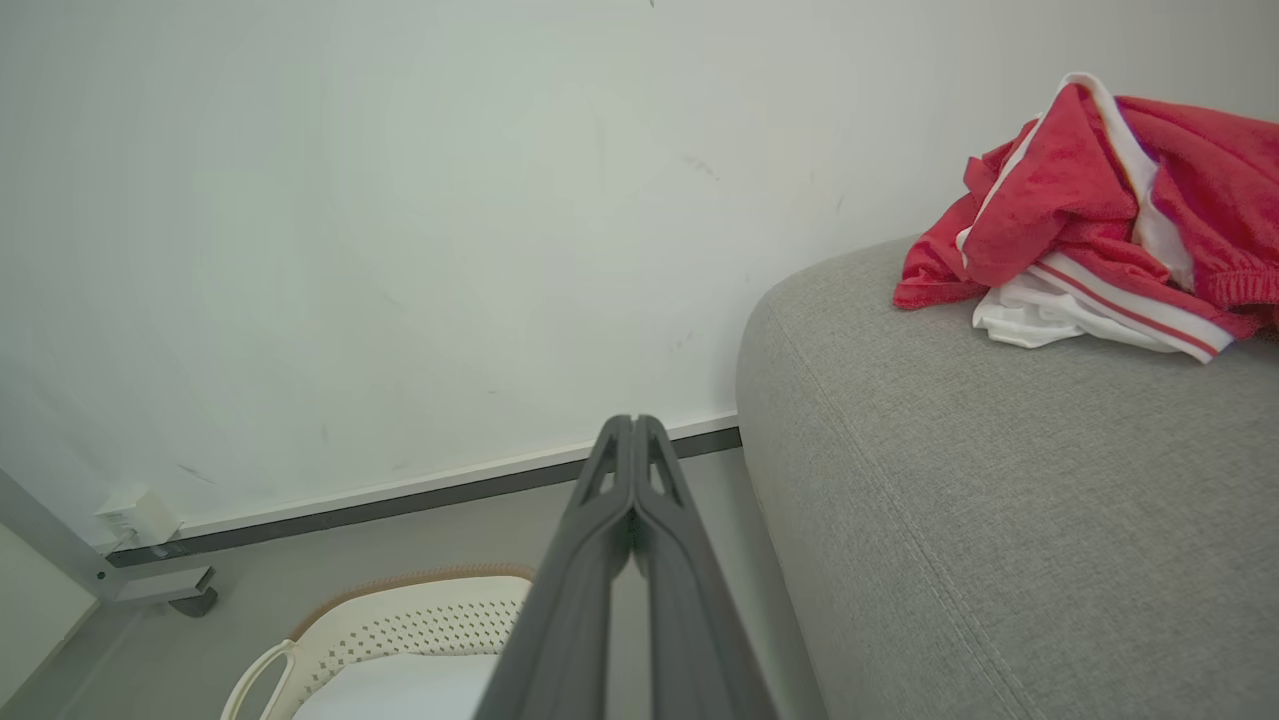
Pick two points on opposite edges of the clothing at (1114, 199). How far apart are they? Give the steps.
Real span ≈ 13.2 cm
Endpoints: (1079, 335), (1141, 99)
Span in pixels = √((1141 - 1079)² + (335 - 99)²) = 244 px
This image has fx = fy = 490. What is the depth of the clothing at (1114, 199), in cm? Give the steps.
Distance from the camera = focal length × real span / span in pixels = 490 × 13.2 / 244 = 26.5 cm
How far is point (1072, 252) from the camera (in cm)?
26.4
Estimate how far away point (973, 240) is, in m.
0.289
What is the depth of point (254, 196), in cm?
56.0
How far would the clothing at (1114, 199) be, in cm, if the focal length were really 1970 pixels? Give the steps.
Distance from the camera = focal length × real span / span in pixels = 1970 × 13.2 / 244 = 106.6 cm
